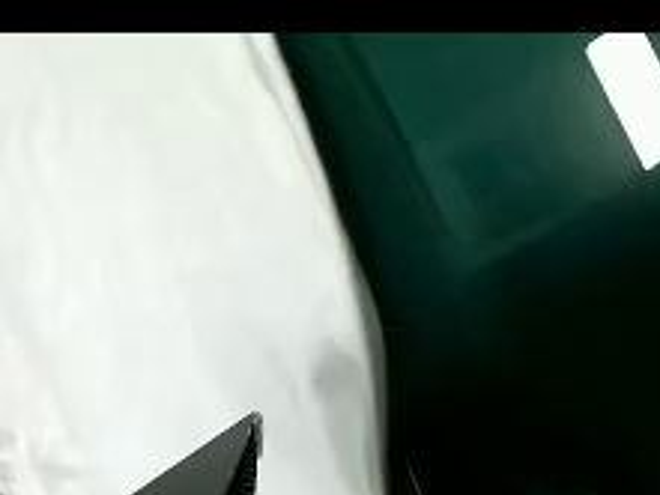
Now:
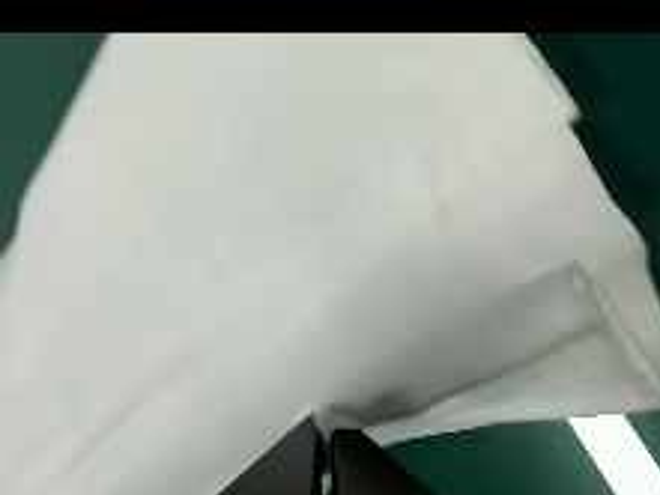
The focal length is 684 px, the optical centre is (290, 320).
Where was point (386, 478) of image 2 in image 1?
on the gripper
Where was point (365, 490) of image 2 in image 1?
on the gripper
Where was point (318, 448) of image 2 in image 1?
on the gripper
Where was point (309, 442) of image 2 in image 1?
on the gripper
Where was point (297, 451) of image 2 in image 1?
on the gripper
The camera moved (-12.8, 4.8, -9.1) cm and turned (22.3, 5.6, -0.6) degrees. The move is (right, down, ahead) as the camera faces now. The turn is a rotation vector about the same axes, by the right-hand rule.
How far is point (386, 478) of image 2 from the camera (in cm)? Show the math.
In image 1: it moves with the camera, so can't triangulate
Estimated depth ≈ 14.9 cm
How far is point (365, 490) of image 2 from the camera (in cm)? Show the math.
In image 1: it moves with the camera, so can't triangulate
Estimated depth ≈ 14.4 cm
